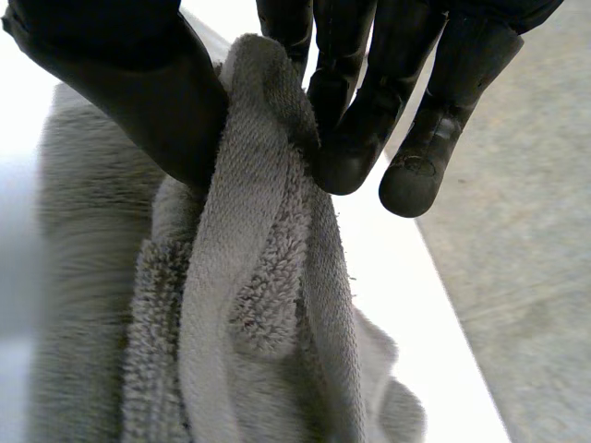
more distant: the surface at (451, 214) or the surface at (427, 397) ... the surface at (451, 214)
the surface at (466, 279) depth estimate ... 0.588 m
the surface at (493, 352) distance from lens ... 0.544 m
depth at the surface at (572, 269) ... 0.505 m
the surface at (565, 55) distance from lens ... 0.563 m
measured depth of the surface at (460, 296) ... 0.589 m
